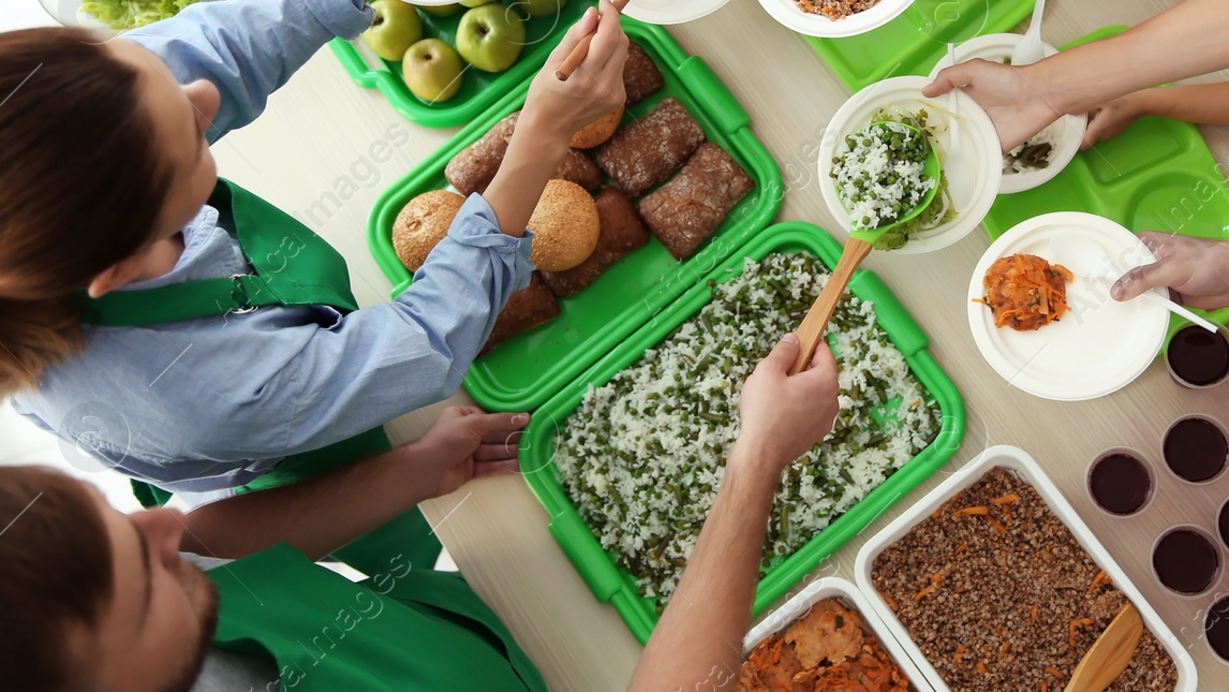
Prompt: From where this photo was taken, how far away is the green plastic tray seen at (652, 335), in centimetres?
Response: 123.5 centimetres

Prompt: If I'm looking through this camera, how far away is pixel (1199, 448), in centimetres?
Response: 114.0 centimetres

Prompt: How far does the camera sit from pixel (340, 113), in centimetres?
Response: 136.4 centimetres

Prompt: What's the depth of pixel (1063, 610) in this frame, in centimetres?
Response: 111.2 centimetres

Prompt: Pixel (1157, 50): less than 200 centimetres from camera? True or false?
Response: true

